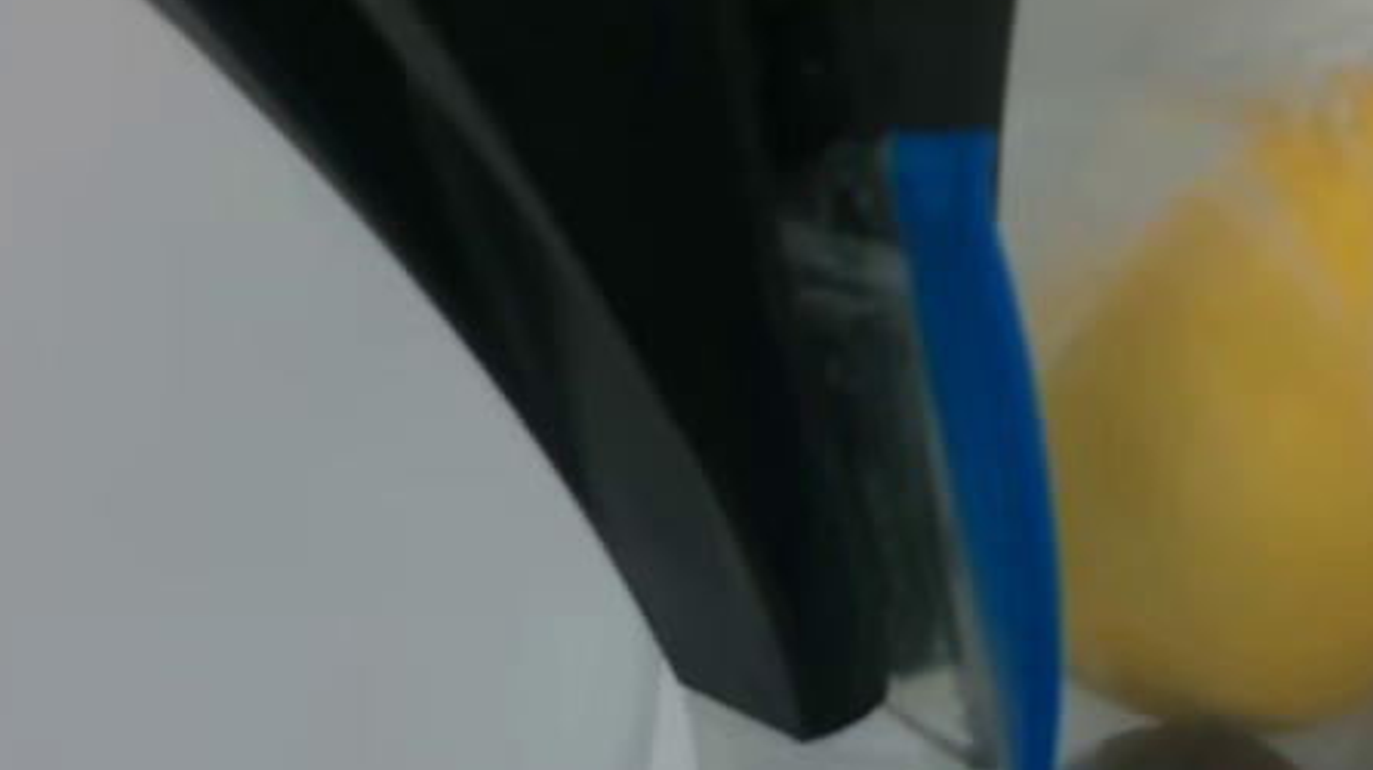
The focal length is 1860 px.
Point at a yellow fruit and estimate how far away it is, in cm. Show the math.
Position in the image: (1263, 441)
Edge pixels: (1248, 130), (1248, 719)
Size in pixels = 719 − 130 = 589 px
Physical size ≈ 6.9 cm
Distance = focal length × physical size / size in pixels = 1860 × 6.9 / 589 = 21.8 cm
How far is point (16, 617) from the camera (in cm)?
41.1
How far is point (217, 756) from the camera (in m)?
0.44
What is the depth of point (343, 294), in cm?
44.8
